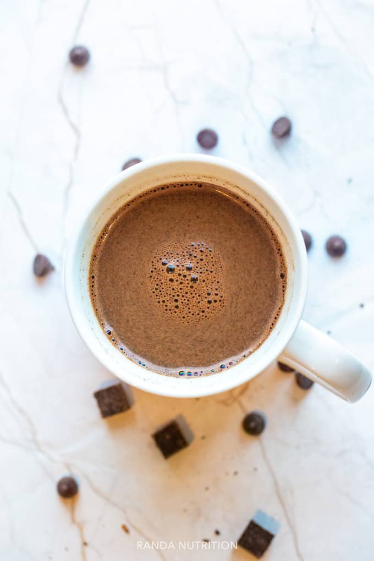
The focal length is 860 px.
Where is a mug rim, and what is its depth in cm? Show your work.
Pixel: (284, 330)
Endpoints: (91, 350), (287, 207)
Size in the image = √((287 - 91)² + (350 - 207)²) = 243 px
Real size ≈ 8.4 cm
Depth = focal length × real size / size in the image = 860 × 8.4 / 243 = 29.7 cm
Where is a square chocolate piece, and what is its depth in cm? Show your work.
Pixel: (259, 534)
Endpoints: (249, 551), (269, 516)
Size in the image = √((269 - 249)² + (551 - 516)²) = 40 px
Real size ≈ 1.6 cm
Depth = focal length × real size / size in the image = 860 × 1.6 / 40 = 34.4 cm
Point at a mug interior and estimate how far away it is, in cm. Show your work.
Pixel: (184, 174)
Endpoints: (117, 376), (248, 171)
Size in the image = √((248 - 117)² + (376 - 171)²) = 243 px
Real size ≈ 8.6 cm
Depth = focal length × real size / size in the image = 860 × 8.6 / 243 = 30.4 cm
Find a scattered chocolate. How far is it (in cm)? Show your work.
Pixel: (173, 436)
Endpoints: (160, 449), (187, 423)
Size in the image = √((187 - 160)² + (449 - 423)²) = 37 px
Real size ≈ 1.5 cm
Depth = focal length × real size / size in the image = 860 × 1.5 / 37 = 34.9 cm
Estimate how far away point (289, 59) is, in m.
0.36
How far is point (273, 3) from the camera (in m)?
0.36
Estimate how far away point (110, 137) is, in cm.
35.4
